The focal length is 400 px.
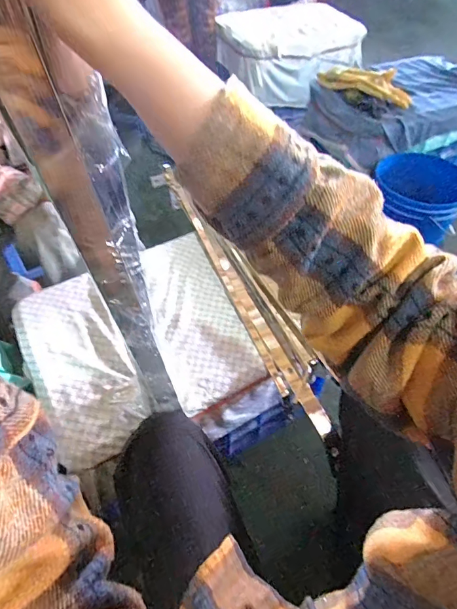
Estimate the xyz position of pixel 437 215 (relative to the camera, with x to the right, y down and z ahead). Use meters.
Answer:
(0.638, -0.272, 1.226)

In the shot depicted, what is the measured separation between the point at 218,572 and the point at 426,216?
1.140m

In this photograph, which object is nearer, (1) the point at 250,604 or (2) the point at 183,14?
(1) the point at 250,604

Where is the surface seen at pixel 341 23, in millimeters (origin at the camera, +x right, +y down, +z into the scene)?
(503, -1250, 1790)

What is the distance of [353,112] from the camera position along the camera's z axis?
1.327 metres

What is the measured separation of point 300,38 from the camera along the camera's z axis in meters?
1.765

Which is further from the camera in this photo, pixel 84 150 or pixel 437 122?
pixel 437 122

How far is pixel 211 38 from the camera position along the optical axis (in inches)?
69.70

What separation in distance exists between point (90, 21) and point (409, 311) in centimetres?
22.0

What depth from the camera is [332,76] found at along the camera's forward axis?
1.413 meters

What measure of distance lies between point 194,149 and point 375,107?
1322mm

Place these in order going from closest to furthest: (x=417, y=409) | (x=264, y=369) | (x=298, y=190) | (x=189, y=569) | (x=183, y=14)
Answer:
(x=298, y=190)
(x=417, y=409)
(x=189, y=569)
(x=264, y=369)
(x=183, y=14)

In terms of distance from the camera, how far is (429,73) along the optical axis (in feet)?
4.789

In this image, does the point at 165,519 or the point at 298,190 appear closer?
the point at 298,190

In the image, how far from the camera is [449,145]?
4.608 ft

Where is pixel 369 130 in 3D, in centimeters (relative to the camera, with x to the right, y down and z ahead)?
(44.1, -54.4, 125.7)

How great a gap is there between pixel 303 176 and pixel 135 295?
0.712 ft

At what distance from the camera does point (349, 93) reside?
4.408 ft

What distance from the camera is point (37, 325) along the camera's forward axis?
78.8 centimetres

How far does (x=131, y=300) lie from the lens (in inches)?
15.22

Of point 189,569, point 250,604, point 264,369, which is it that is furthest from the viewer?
point 264,369

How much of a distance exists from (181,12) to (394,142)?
1079 mm

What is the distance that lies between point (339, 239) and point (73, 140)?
177mm
